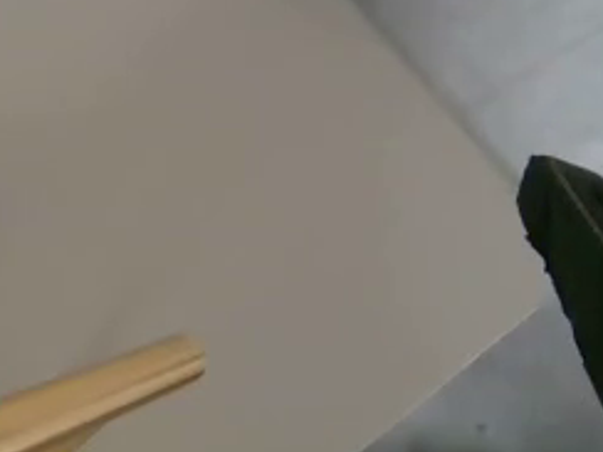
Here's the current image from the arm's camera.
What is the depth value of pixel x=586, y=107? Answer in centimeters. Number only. 68.4
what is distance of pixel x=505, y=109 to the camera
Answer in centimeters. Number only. 71.6
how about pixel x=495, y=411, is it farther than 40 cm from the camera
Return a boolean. true
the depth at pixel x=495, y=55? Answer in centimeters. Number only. 71.5
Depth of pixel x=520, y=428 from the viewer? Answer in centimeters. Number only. 72.6
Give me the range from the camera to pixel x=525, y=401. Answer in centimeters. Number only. 72.3
